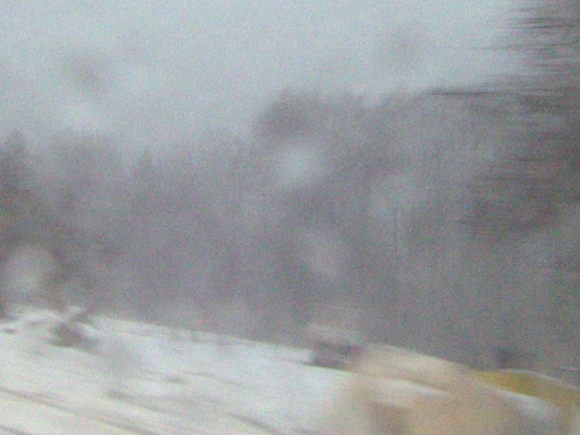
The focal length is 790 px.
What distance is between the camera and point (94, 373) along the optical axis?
37.7 feet

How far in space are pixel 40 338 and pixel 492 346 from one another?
35.7 ft

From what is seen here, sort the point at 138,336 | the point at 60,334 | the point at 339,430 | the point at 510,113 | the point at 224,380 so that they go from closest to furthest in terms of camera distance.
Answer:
the point at 510,113
the point at 339,430
the point at 224,380
the point at 60,334
the point at 138,336

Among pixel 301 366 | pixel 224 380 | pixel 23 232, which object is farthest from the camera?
pixel 301 366

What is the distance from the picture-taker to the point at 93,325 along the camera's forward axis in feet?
60.3

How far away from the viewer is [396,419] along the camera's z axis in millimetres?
8529

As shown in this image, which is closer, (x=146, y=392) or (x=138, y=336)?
(x=146, y=392)

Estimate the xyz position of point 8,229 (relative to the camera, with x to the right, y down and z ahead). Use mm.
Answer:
(-8413, 354, 23042)

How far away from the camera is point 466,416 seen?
28.5 feet

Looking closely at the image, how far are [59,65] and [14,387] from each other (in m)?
7.80

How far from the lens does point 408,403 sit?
8.11 m

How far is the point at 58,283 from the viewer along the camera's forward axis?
23202 mm

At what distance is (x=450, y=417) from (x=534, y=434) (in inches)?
77.0

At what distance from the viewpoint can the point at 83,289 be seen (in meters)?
23.2

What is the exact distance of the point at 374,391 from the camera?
8.71m

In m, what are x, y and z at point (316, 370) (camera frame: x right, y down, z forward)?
(0.75, 4.37, 23.49)

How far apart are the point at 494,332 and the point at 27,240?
1725 cm

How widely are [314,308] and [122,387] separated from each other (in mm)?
17578

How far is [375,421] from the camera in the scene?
29.1 ft

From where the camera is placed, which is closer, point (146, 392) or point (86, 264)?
point (146, 392)

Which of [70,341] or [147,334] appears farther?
[147,334]

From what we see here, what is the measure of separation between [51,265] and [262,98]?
86.4 feet

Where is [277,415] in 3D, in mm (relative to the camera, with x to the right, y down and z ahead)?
(-190, 2641, 10921)
